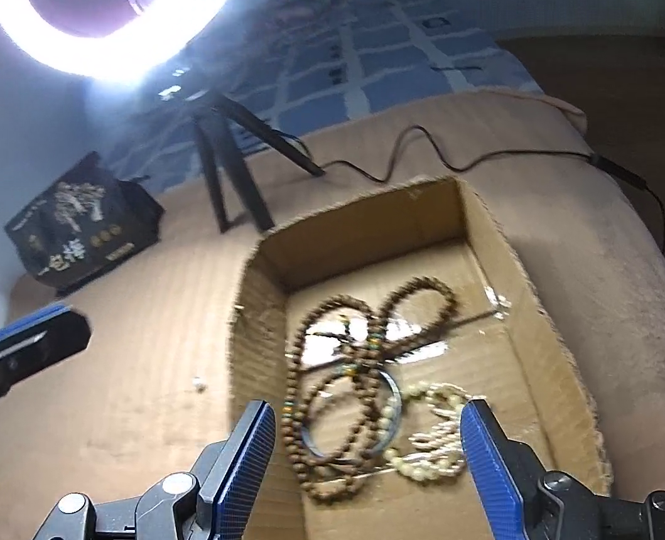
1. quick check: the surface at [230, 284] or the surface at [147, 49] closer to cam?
The surface at [147, 49] sits closer.
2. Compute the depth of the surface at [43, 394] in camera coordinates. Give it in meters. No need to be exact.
0.39 meters from the camera.
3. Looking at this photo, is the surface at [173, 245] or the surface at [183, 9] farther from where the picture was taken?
The farther one is the surface at [173, 245].
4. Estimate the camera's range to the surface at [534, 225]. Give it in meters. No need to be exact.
0.28 meters.
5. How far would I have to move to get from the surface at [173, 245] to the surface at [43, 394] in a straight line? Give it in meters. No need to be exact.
I get 0.28 meters.
